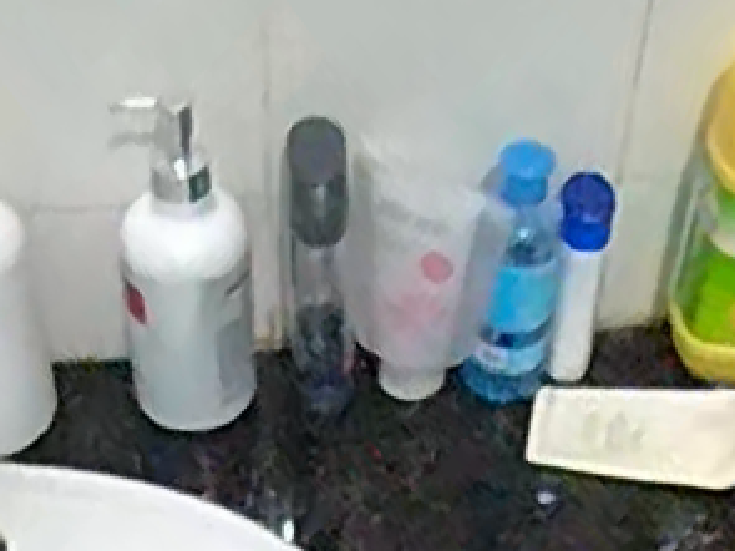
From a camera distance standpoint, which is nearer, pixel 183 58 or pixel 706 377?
pixel 183 58

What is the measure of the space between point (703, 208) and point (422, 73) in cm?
16.8

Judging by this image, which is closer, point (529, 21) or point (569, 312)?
point (529, 21)

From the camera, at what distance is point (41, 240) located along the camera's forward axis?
2.542 feet

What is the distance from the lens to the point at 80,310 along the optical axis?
0.807 metres

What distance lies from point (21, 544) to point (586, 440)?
30.6 centimetres

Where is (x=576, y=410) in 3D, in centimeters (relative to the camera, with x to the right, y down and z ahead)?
(11.8, 7.6, 79.5)

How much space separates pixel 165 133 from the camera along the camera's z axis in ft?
2.248

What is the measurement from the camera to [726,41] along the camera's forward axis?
72.5 cm

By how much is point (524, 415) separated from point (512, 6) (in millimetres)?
240

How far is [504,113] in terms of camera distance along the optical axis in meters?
0.739

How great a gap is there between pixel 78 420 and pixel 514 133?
11.80 inches

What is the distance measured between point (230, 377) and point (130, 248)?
0.333 feet

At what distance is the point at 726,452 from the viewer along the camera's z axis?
77.3 cm

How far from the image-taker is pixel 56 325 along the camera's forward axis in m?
0.803

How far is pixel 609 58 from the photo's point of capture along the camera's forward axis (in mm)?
722

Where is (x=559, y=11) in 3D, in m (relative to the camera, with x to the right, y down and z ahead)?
(0.096, -0.132, 0.703)

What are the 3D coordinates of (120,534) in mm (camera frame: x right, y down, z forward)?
(-123, 130, 712)

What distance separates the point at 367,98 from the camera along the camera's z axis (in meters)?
0.727

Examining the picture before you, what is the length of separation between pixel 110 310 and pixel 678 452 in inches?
12.98

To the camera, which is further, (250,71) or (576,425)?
(576,425)
